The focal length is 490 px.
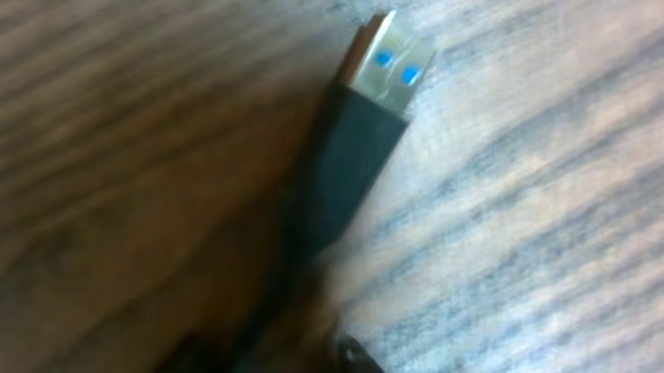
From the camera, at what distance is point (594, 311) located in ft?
0.336

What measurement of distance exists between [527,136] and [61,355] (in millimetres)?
100

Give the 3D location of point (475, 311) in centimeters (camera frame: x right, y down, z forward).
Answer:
(2.8, 2.5, 9.9)

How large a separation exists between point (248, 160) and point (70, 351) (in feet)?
0.175

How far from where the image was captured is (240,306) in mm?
94

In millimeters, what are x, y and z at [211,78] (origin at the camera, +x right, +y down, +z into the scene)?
(-22, -19, 85)

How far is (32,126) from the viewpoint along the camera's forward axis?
0.083 meters

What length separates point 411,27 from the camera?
8.7cm

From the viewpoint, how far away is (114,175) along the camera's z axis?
3.39 inches

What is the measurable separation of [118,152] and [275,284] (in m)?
0.039

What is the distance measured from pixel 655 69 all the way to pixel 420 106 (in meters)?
0.043

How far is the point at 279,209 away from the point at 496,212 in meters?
0.041

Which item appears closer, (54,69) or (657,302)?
(54,69)

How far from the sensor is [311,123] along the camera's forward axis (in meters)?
0.088

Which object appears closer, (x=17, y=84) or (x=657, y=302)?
(x=17, y=84)

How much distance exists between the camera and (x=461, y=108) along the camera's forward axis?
0.298 ft

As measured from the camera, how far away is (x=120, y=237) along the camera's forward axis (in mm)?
89

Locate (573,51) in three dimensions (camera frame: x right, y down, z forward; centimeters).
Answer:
(4.2, -2.4, 9.1)

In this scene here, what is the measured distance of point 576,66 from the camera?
0.301ft

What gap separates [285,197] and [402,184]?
0.072ft
